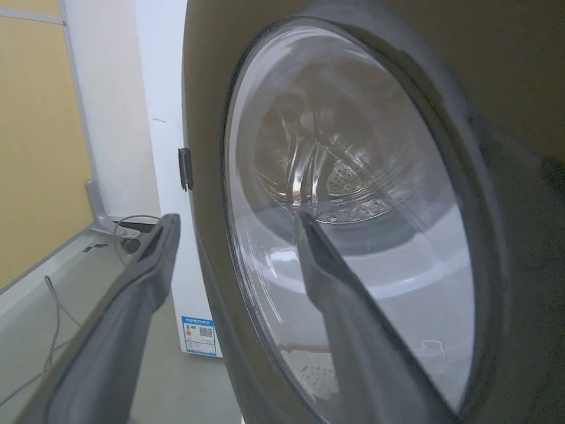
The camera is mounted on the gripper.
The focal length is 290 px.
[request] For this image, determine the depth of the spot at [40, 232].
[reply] The camera is 786 mm from the spot at [40, 232].
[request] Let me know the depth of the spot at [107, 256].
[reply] It's 975 mm away.
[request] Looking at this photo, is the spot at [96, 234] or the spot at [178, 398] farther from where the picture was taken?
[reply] The more distant is the spot at [96, 234].
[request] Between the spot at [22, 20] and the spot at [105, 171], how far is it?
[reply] Best guess: 517 mm.
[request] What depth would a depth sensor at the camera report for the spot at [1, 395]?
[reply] 514 mm or so.
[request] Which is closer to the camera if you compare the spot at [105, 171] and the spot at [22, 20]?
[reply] The spot at [22, 20] is nearer.
